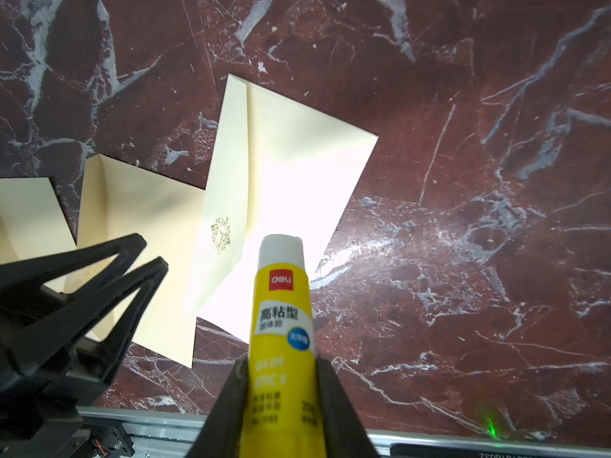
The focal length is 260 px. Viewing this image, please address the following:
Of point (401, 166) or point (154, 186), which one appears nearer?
point (401, 166)

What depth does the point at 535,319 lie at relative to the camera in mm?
207

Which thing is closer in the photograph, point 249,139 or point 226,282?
point 249,139

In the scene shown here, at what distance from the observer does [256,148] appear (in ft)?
0.63

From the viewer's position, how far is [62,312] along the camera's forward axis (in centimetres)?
12.4

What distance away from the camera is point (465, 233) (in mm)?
191

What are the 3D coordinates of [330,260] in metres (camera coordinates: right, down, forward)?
(0.019, 0.024, 0.217)

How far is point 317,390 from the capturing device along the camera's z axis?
3.20 inches

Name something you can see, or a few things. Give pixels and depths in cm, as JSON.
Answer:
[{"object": "glue stick", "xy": [282, 317], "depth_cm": 9.4}, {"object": "counter", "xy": [474, 198], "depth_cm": 18.2}]

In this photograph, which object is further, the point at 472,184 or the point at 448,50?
the point at 472,184

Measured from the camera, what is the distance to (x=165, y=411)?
35.9 cm

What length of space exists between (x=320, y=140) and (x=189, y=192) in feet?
0.39

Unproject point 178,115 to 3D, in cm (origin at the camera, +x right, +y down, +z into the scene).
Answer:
(-10.1, -8.3, 19.3)

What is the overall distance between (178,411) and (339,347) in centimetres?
27.1

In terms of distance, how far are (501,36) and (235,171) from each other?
0.585ft

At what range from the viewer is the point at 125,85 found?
190 millimetres

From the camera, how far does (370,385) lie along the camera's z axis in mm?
262

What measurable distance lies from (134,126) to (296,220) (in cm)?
15.5
